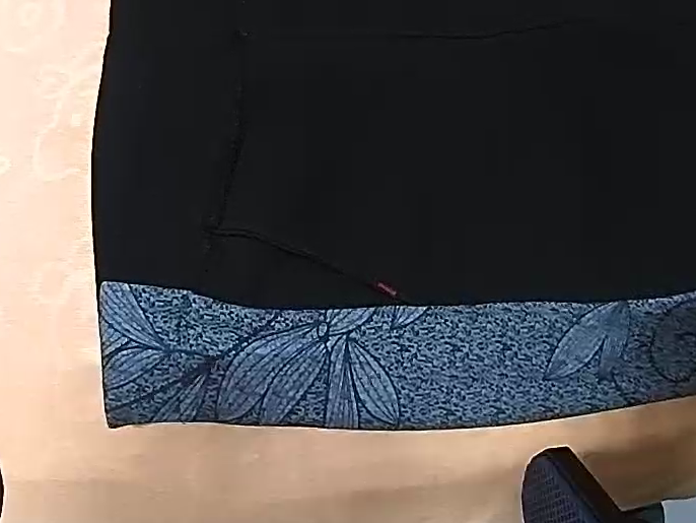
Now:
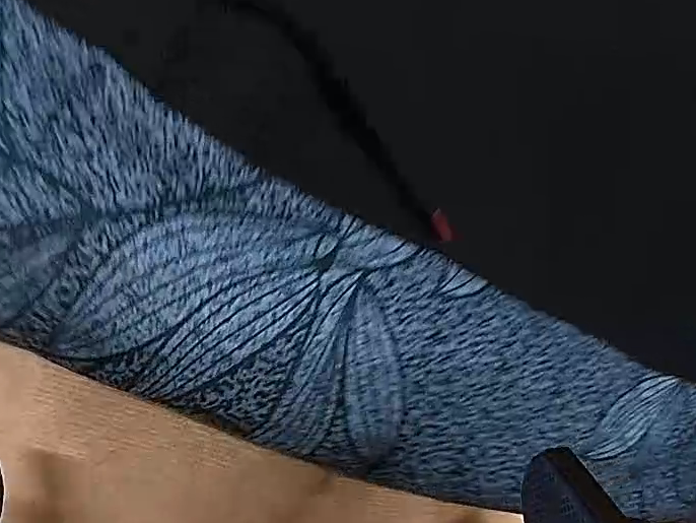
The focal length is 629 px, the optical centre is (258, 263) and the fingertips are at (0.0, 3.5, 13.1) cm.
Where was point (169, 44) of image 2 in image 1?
[203, 263]
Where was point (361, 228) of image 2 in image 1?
[338, 313]
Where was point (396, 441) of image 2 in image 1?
[399, 408]
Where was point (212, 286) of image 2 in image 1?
[275, 370]
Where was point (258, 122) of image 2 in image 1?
[262, 279]
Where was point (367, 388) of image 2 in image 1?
[370, 388]
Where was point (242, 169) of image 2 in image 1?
[266, 314]
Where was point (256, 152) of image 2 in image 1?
[266, 303]
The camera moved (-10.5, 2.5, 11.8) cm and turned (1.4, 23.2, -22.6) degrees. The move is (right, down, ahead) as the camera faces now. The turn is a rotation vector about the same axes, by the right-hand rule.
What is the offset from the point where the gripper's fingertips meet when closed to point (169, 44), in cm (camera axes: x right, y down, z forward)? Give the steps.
In image 1: (203, 263)
Lens distortion: small
Without the rotation = (203, 263) rotated by (-1.4, -23.2, 22.6) degrees = (-70, 201)
Disparity in x = -70 − 169 = -239 px
Pixels from centre = -70 − 258 = -328 px
Depth = (focal length × move right − pixels from centre × move ahead) / disparity = (629 × (-10.5) − (-328) × 11.8) / (-239) = (-6604.5 − (-3870.4)) / (-239) = -2734.1 / (-239) = 11.4 cm
Right of the camera ≈ -1.7 cm
Down from the camera ≈ -4.2 cm
Offset = (right, down, depth) − fingertips = (-1.7, -4.2, 11.4) − (0.0, 3.5, 13.1) = (-1.7, -7.7, -1.7) cm
Between the fingers? no
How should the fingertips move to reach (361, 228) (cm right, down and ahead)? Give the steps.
In image 1: (338, 313)
Lens distortion: small
Without the rotation = (338, 313) rotated by (-1.4, -23.2, 22.6) degrees = (55, 307)
Disparity in x = 55 − 361 = -306 px
Pixels from centre = 55 − 258 = -203 px
Depth = (focal length × move right − pixels from centre × move ahead) / disparity = (629 × (-10.5) − (-203) × 11.8) / (-306) = (-6604.5 − (-2395.4)) / (-306) = -4209.1 / (-306) = 13.8 cm
Right of the camera = (x − centre x) × depth / focal length = (361 − 258) × 13.8 / 629 = 2.3 cm
Down from the camera = (y − centre y) × depth / focal length = (228 − 263) × 13.8 / 629 = -0.8 cm
Offset = (right, down, depth) − fingertips = (2.3, -0.8, 13.8) − (0.0, 3.5, 13.1) = (2.3, -4.3, 0.7) cm
Between the fingers? no
